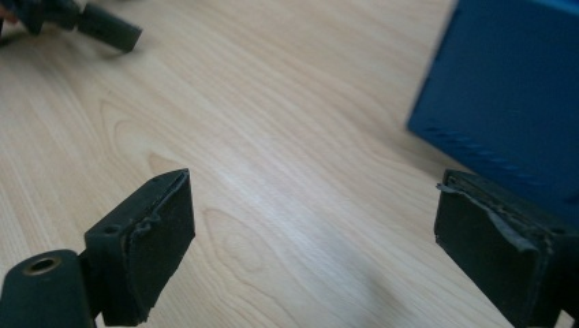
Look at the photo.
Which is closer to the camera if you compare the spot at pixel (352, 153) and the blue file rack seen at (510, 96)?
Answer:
the blue file rack seen at (510, 96)
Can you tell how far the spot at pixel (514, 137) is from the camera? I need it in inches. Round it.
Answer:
5 in
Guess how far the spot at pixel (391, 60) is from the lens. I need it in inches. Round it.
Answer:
9 in
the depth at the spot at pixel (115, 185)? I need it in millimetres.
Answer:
179 mm
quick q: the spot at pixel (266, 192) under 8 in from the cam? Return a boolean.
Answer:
true
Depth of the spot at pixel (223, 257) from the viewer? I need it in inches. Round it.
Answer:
6 in
